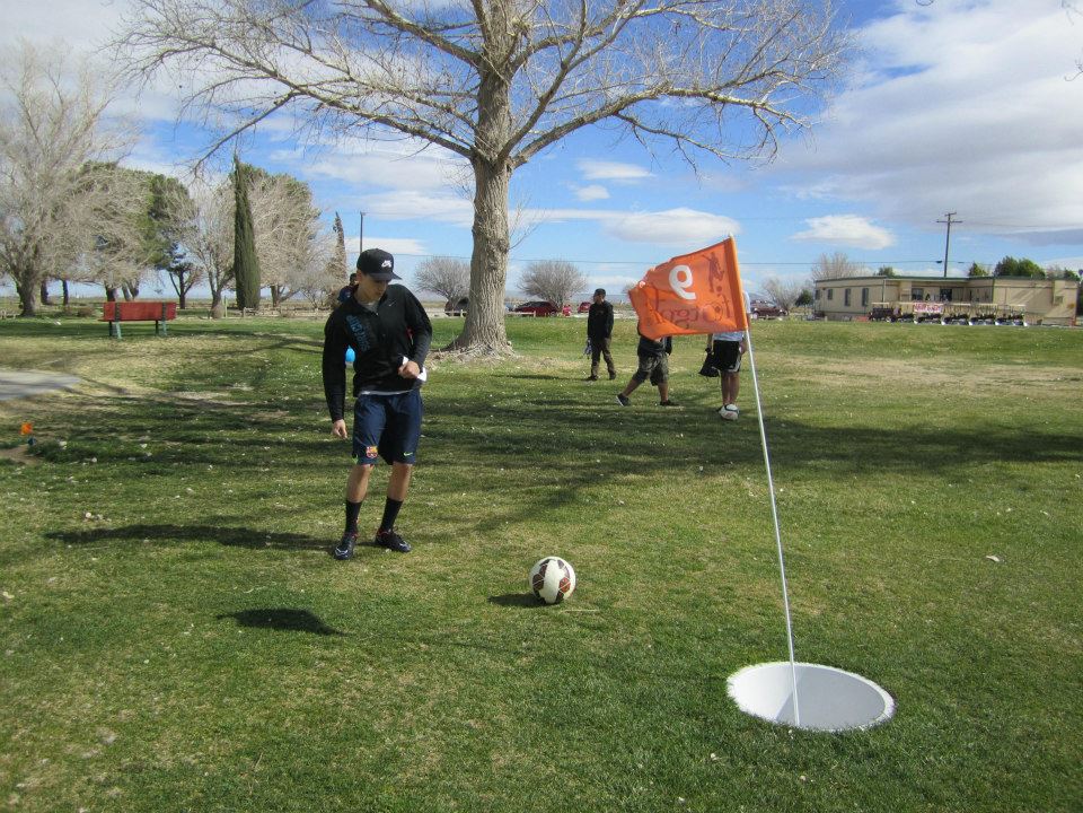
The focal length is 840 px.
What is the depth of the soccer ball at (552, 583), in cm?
494.5
